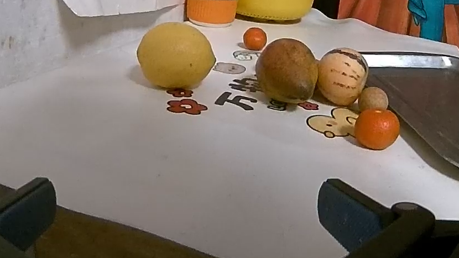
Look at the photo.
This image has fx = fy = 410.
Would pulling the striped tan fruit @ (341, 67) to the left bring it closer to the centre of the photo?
yes
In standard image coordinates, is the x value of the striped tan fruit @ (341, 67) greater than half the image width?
yes
